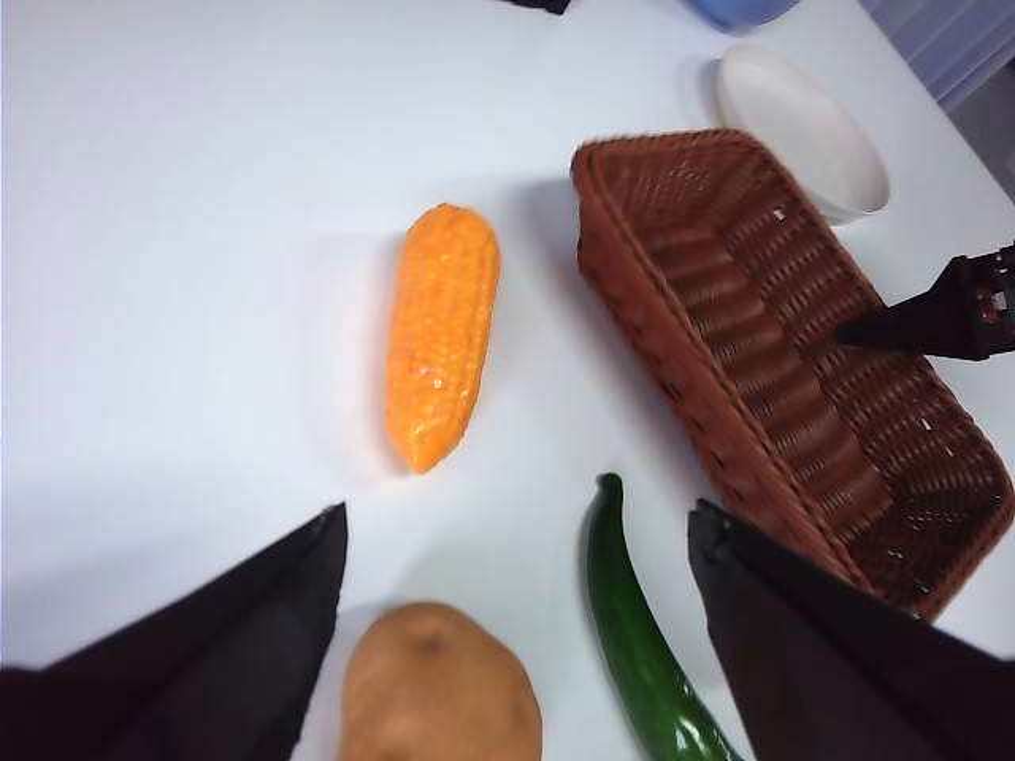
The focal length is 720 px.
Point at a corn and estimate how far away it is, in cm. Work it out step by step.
Location: (441, 333)
Edge pixels: (387, 331), (488, 347)
Apparent size = √((488 − 387)² + (347 − 331)²) = 102 px
Real size ≈ 4.4 cm
Depth = focal length × real size ÷ apparent size = 720 × 4.4 ÷ 102 = 31.1 cm
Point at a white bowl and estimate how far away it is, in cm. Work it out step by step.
Location: (801, 129)
Edge pixels: (721, 57), (883, 207)
Apparent size = √((883 − 721)² + (207 − 57)²) = 221 px
Real size ≈ 20.0 cm
Depth = focal length × real size ÷ apparent size = 720 × 20.0 ÷ 221 = 65.2 cm
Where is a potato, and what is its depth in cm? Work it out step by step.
Location: (441, 690)
Edge pixels: (344, 681), (530, 681)
Apparent size = 530 − 344 = 186 px
Real size ≈ 5.9 cm
Depth = focal length × real size ÷ apparent size = 720 × 5.9 ÷ 186 = 22.8 cm
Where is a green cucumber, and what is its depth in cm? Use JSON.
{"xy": [643, 650], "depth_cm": 29.6}
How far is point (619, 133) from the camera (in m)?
0.54
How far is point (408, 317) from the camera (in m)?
0.31
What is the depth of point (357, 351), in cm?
34.0
